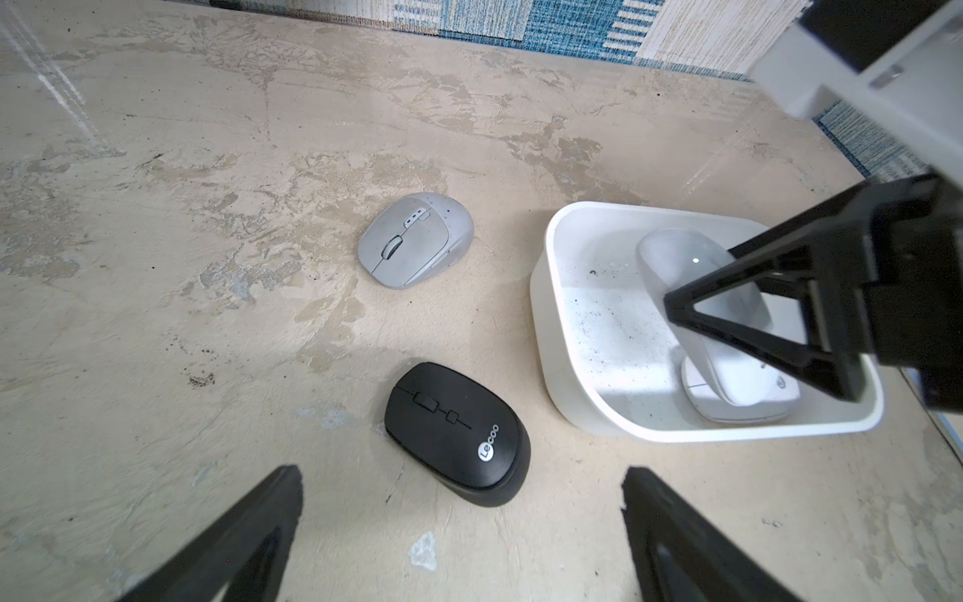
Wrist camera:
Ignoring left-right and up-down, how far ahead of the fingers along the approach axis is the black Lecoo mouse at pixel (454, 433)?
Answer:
~8 cm.
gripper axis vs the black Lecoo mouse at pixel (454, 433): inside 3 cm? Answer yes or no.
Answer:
No.
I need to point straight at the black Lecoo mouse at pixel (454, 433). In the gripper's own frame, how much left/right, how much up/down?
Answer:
Left 1 cm and down 7 cm.
